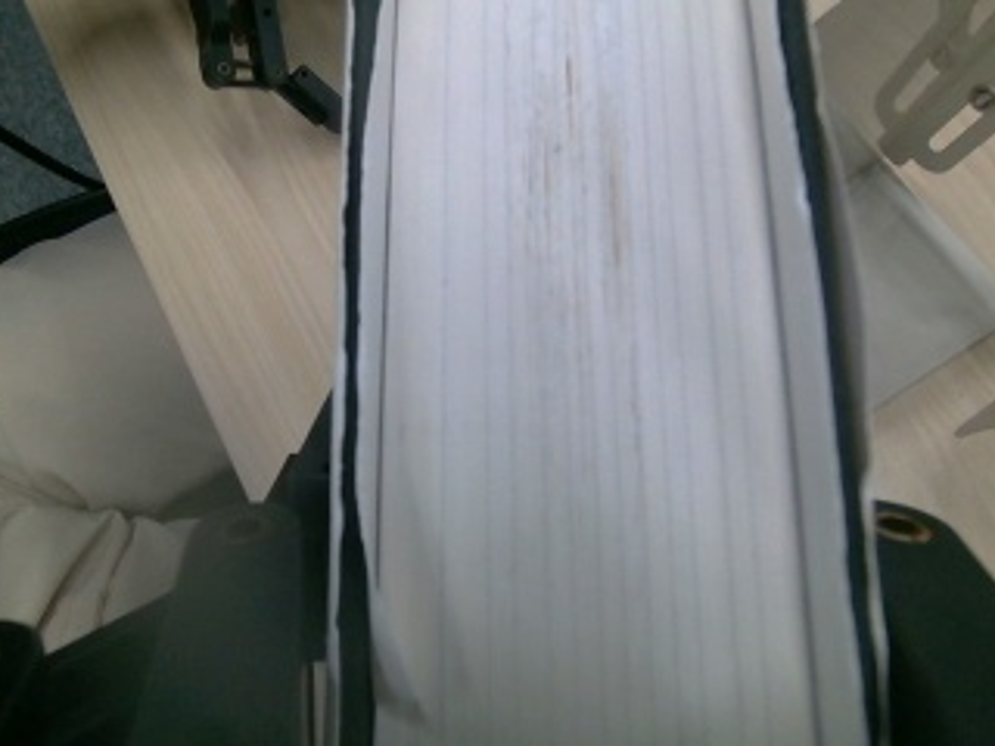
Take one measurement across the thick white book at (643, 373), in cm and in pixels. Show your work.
Actual size ≈ 4.9 cm
Edge pixels: (340, 373), (837, 373)
Apparent size = 837 − 340 = 497 px
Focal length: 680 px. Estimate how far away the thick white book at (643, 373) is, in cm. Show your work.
Depth = focal length × actual size / apparent size = 680 × 4.9 / 497 = 6.7 cm
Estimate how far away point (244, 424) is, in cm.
30.3
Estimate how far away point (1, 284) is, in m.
0.407
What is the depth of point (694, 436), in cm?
6.5
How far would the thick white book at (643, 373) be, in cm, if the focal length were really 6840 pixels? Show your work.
Depth = focal length × actual size / apparent size = 6840 × 4.9 / 497 = 67.4 cm
